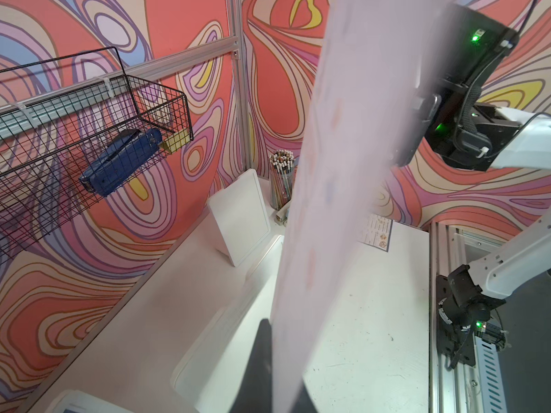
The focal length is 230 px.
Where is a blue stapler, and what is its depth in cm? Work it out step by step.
Pixel: (134, 147)
Edges: (85, 189), (153, 128)
Span in pixels = √((153 - 85)² + (189 - 128)²) = 91 px
True span ≈ 14.4 cm
Distance from the camera = focal length × true span / span in pixels = 230 × 14.4 / 91 = 36.4 cm
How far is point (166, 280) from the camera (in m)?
0.65
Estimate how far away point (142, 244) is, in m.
0.66
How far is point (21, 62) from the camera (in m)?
0.36
